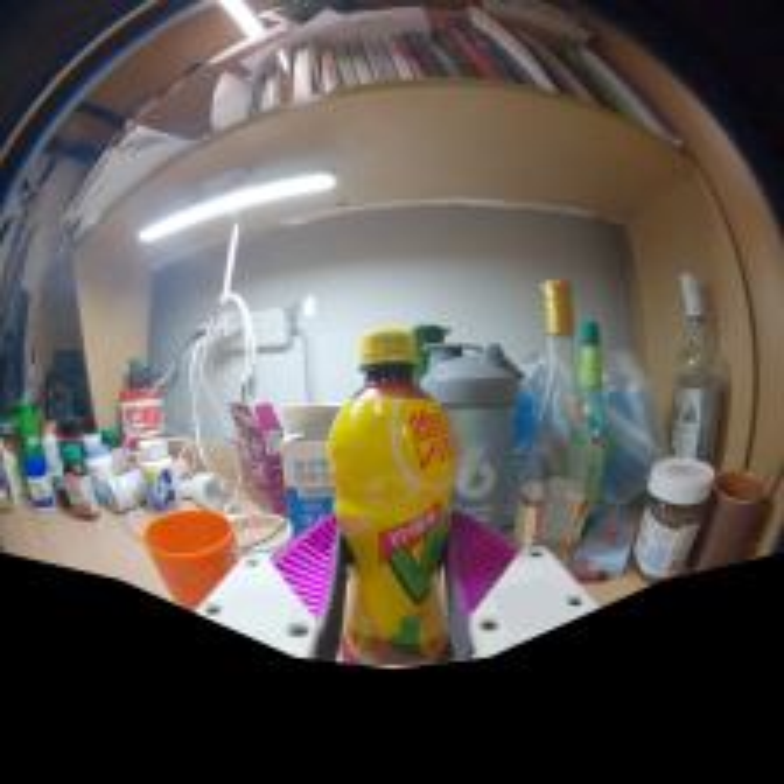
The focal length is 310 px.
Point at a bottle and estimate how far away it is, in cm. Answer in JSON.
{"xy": [393, 449], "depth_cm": 9.7}
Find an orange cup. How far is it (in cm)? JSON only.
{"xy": [187, 540], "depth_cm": 18.4}
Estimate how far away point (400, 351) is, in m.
0.11
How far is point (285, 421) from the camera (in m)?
0.33
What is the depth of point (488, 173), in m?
0.31
